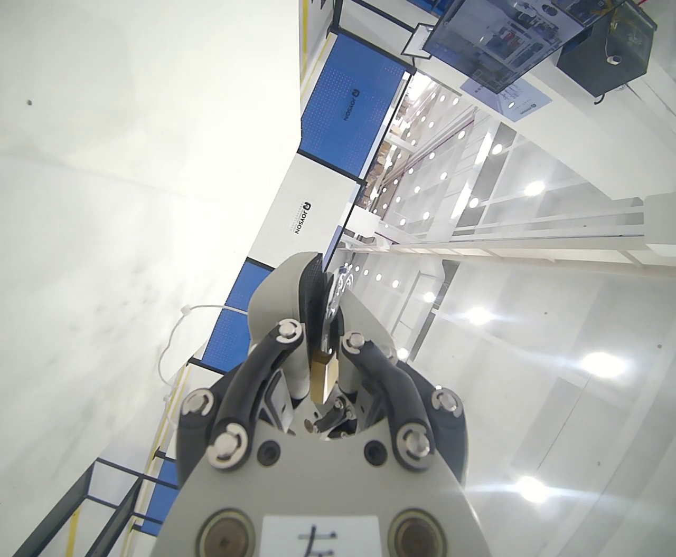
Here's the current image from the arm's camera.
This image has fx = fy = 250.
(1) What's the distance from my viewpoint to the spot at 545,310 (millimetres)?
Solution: Approximately 5940 mm
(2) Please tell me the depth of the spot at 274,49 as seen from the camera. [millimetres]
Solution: Approximately 253 mm
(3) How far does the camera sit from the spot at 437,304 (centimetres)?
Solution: Approximately 897.7 cm
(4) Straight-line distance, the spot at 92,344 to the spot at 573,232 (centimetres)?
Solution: Approximately 841.4 cm
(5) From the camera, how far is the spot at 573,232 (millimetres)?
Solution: Approximately 5803 mm
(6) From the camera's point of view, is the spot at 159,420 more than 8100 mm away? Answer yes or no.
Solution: No
